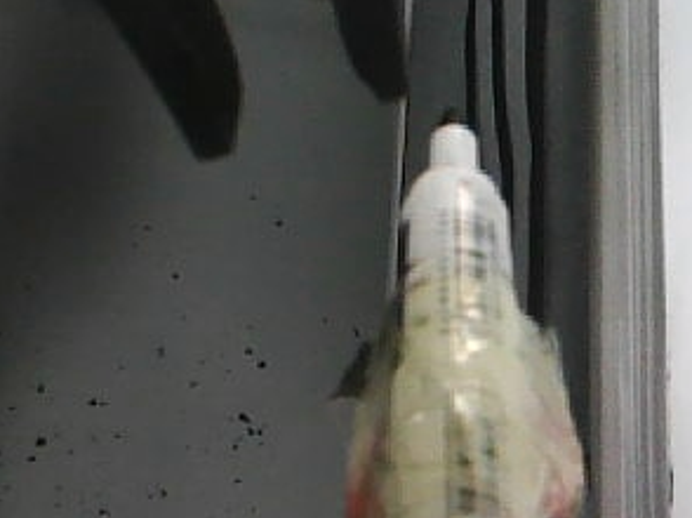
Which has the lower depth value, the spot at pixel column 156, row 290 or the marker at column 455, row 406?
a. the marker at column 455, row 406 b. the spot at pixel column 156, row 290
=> a
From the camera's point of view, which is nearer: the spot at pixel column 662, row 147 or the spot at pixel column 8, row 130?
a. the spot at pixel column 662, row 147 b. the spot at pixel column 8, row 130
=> a
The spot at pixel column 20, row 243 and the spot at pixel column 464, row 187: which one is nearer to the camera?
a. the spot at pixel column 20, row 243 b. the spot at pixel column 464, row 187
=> b
